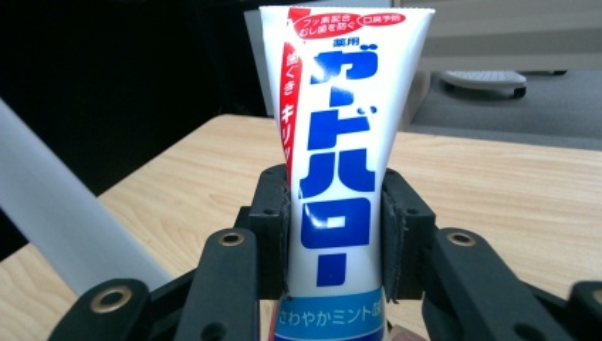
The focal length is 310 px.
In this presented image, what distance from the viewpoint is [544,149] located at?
30.8 centimetres

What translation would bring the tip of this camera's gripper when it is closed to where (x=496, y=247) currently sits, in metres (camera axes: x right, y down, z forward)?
(0.139, 0.052, 0.119)

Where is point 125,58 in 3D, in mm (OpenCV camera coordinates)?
(-646, -411, 1132)

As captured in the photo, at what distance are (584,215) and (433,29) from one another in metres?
1.066

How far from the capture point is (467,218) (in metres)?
0.259

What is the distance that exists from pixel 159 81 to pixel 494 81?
1.502m

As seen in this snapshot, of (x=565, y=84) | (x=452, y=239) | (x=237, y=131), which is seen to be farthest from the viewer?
(x=565, y=84)

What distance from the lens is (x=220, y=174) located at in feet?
1.288

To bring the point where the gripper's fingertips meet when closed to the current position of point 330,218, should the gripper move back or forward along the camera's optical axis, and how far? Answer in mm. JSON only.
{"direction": "back", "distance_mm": 28}

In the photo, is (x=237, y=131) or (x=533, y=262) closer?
(x=533, y=262)

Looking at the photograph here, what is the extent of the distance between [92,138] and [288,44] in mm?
1225

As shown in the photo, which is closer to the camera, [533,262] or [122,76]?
[533,262]

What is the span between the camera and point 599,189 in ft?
0.840

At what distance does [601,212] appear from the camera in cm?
23.8

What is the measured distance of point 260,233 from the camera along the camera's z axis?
0.244ft

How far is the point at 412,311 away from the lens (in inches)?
8.07

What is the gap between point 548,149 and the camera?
307 millimetres

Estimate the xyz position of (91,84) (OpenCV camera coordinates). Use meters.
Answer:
(-0.716, -0.294, 1.050)

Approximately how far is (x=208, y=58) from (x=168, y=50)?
16.0 centimetres

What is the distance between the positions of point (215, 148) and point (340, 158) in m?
0.394

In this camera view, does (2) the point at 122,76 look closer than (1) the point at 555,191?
No

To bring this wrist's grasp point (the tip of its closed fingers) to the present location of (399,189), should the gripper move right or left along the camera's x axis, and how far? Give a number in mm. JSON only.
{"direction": "right", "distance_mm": 19}

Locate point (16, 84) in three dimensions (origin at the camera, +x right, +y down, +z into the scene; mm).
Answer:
(-817, -246, 882)

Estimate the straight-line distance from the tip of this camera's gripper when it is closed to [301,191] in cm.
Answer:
2.8

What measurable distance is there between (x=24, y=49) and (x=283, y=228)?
1.194 m

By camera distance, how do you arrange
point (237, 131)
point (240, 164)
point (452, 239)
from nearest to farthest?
point (452, 239), point (240, 164), point (237, 131)

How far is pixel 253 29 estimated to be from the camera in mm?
1247
